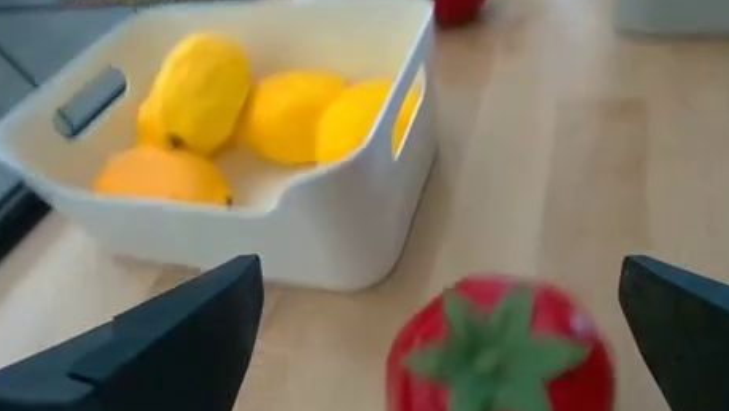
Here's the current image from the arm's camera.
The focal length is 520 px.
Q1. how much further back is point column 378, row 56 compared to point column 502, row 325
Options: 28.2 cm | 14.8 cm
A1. 14.8 cm

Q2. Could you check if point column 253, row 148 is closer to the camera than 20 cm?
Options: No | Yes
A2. No

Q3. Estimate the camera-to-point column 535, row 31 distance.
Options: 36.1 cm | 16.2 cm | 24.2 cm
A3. 36.1 cm

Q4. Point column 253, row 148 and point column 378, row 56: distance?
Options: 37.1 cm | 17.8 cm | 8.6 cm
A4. 8.6 cm

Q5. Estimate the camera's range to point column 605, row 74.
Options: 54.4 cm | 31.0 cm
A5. 31.0 cm

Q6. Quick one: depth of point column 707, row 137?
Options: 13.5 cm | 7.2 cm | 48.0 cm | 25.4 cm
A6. 25.4 cm

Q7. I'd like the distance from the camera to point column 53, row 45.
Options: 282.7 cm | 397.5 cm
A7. 282.7 cm

